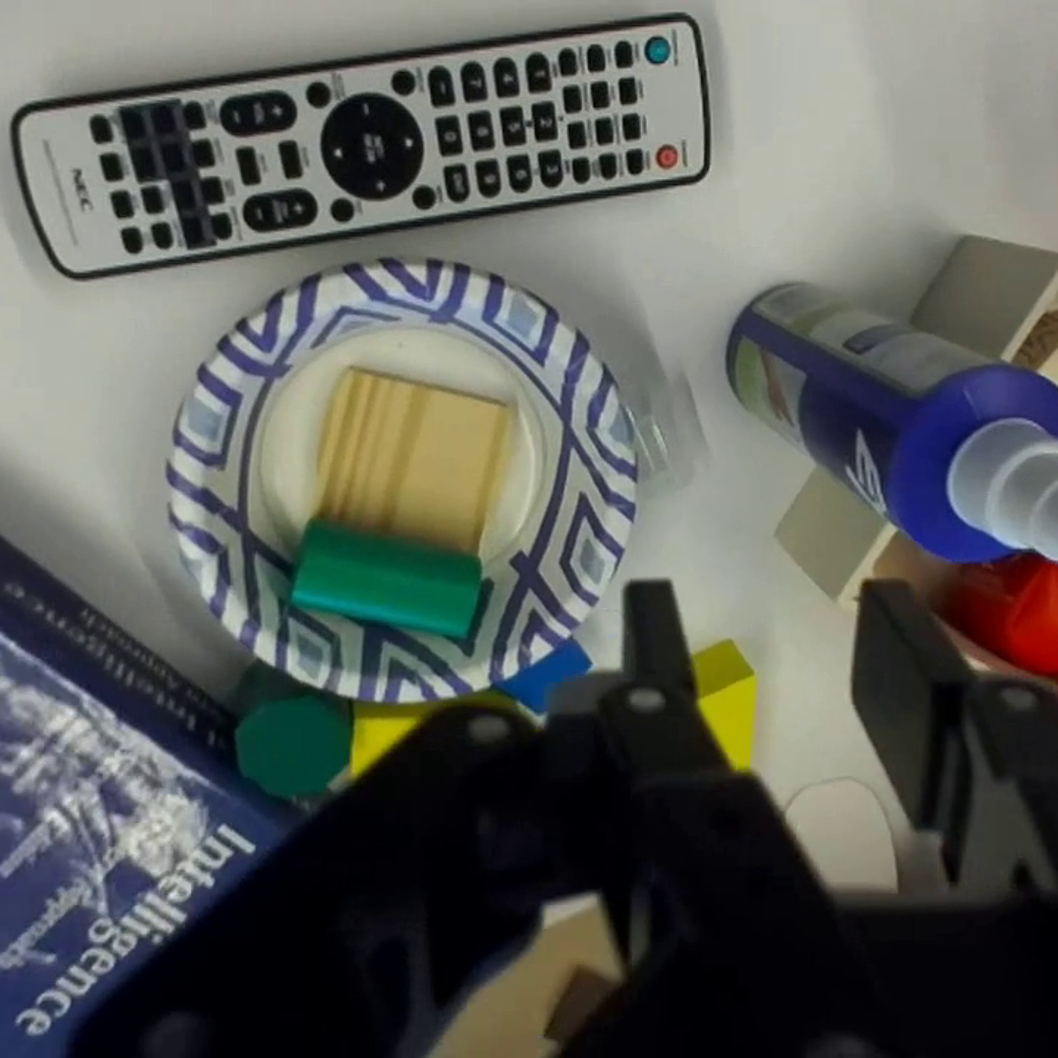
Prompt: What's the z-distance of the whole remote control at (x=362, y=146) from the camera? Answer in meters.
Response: Approximately 0.323 meters.

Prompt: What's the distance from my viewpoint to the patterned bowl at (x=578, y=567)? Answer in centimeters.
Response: Approximately 37.5 centimeters.

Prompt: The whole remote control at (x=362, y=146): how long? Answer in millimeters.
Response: Approximately 206 millimeters.

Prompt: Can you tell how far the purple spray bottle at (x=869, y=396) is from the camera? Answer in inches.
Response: Approximately 11.1 inches.

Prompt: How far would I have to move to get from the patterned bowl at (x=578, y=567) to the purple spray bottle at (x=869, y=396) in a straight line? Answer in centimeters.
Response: Approximately 12.9 centimeters.

